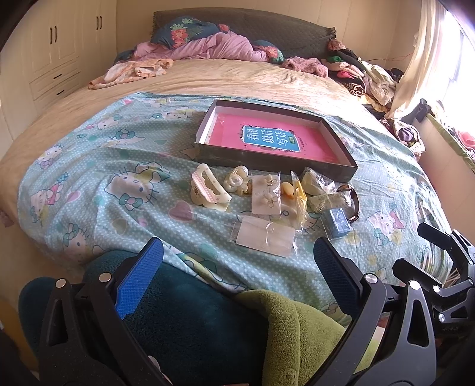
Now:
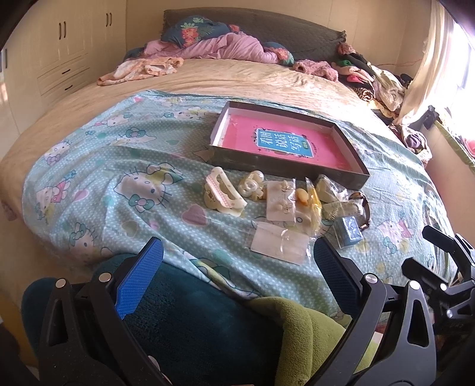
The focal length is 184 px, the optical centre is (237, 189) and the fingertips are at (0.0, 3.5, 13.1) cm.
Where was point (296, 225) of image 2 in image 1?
[282, 218]
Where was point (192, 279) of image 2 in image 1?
[179, 273]
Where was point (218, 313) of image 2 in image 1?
[205, 306]
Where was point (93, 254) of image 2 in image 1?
[85, 253]
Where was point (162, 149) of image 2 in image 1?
[150, 148]
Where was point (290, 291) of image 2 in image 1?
[278, 284]
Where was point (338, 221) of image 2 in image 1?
[325, 213]
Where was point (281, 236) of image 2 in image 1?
[266, 229]
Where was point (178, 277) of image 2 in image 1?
[166, 271]
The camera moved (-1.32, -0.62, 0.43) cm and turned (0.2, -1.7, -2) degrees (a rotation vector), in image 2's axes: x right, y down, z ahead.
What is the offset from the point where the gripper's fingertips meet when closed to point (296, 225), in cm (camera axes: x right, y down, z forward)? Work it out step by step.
In image 1: (282, 218)
Lens distortion: small
Corrected for the turn = (282, 218) rotated by (-0.2, 1.7, 2) degrees = (287, 221)
Parallax in x = 287 - 296 = -9 px, too small to triangulate
Estimated depth ≈ 24.9 cm
Right of the camera ≈ 8.5 cm
Down from the camera ≈ 5.1 cm
Offset = (right, down, depth) - fingertips = (8.5, 5.1, 24.9) - (0.0, 3.5, 13.1) = (8.5, 1.6, 11.8) cm
Between the fingers? no
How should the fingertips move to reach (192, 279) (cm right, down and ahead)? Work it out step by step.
In image 1: (179, 273)
Lens distortion: too large to triangulate
Estimated depth ≈ 17.3 cm
Right of the camera ≈ -4.7 cm
Down from the camera ≈ 9.5 cm
Offset = (right, down, depth) - fingertips = (-4.7, 9.5, 17.3) - (0.0, 3.5, 13.1) = (-4.7, 6.0, 4.2) cm
Between the fingers? no
